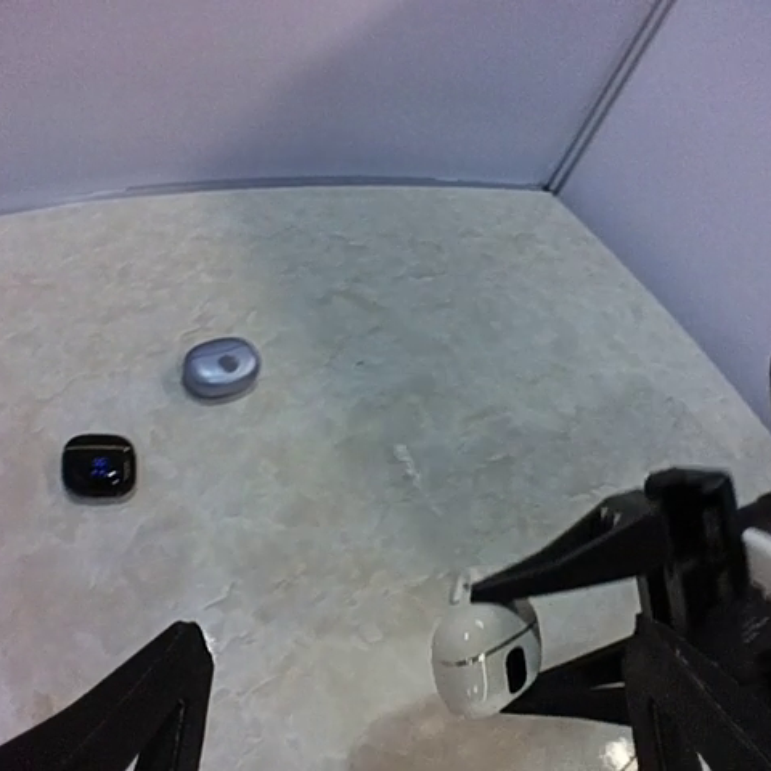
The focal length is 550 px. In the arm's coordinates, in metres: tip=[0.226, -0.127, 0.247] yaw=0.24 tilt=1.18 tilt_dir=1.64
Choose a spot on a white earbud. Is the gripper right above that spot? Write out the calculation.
White earbud: at (485, 646)
Where the gripper would land: (252, 727)
Offset right in the picture ≈ 0.061 m
Offset up in the picture ≈ 0.025 m
Picture right, in the arm's axes = (cos(yaw), sin(yaw)) = (cos(0.24), sin(0.24)) = (0.971, 0.238)
Picture up, in the arm's axes = (-sin(yaw), cos(yaw)) = (-0.238, 0.971)
Move = offset right · picture right + offset up · picture up = 0.061 · (0.971, 0.238) + 0.025 · (-0.238, 0.971) = (0.053, 0.039) m
Target = tip + move = (0.226, -0.127) + (0.053, 0.039) = (0.279, -0.088) m
Distance to move = √(0.053² + 0.039²) = 0.066 m
Lined up (within 0.02 m)? 0.066 ≥ 0.02, so no
